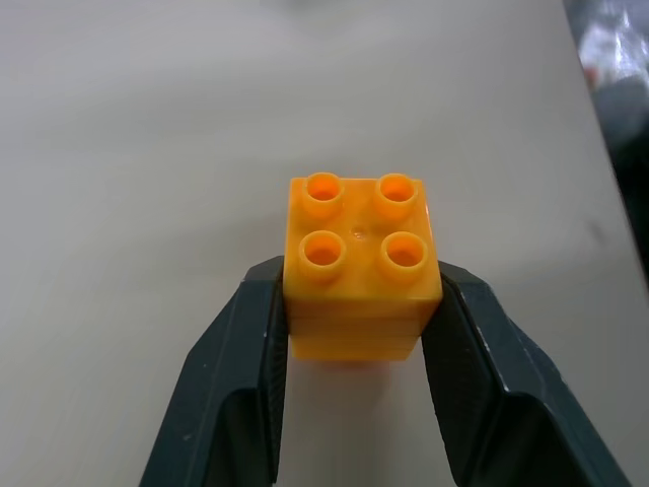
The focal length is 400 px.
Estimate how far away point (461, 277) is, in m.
0.081
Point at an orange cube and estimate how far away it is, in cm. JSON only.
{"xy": [363, 281], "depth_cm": 8.0}
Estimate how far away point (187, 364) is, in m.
0.063
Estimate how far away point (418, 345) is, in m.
0.099
